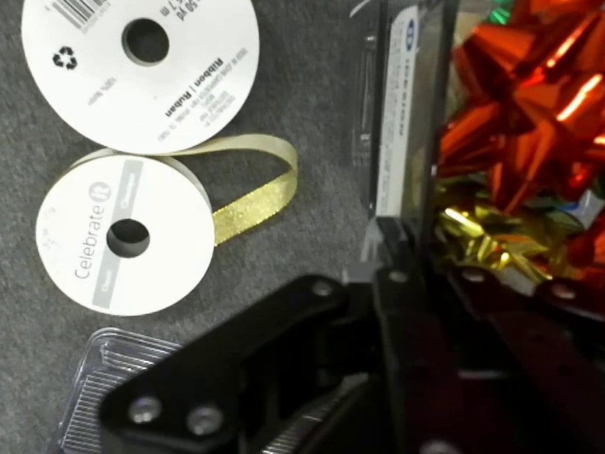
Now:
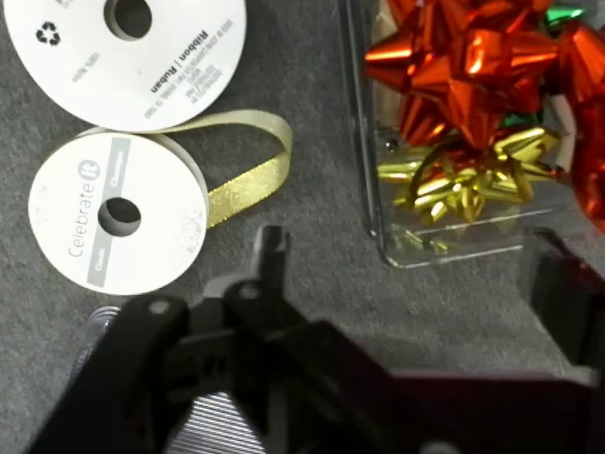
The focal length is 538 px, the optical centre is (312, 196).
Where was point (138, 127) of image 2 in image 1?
[151, 150]
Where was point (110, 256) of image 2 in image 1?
[117, 277]
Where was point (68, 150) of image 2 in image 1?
[80, 172]
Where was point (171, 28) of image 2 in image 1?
[187, 55]
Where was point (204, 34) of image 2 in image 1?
[220, 61]
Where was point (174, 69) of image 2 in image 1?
[188, 94]
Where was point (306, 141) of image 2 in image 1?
[308, 161]
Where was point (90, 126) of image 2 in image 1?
[99, 148]
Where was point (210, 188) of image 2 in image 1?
[215, 208]
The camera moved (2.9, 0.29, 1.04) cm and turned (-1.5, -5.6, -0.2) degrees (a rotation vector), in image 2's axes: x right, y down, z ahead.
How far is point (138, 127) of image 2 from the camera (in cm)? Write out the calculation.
Match in image 1: (151, 150)
Lens distortion: small
Corrected for the turn = (151, 150) rotated by (1.5, 5.6, 0.2) degrees = (207, 137)
Disparity in x = 207 - 138 = 69 px
Pixels from centre = 207 - 312 = -105 px
Depth = (focal length · move right - pixels from centre · move ahead) / disparity = (538 · 2.9 - (-105) · 1.04) / 69 = (1560.2 - (-109.2)) / 69 = 1669.4 / 69 = 24.2 cm
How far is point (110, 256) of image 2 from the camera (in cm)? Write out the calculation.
Match in image 1: (117, 277)
Lens distortion: small
Corrected for the turn = (117, 277) rotated by (1.5, 5.6, 0.2) degrees = (175, 260)
Disparity in x = 175 - 110 = 65 px
Pixels from centre = 175 - 312 = -137 px
Depth = (focal length · move right - pixels from centre · move ahead) / disparity = (538 · 2.9 - (-137) · 1.04) / 65 = (1560.2 - (-142.48)) / 65 = 1702.68 / 65 = 26.2 cm
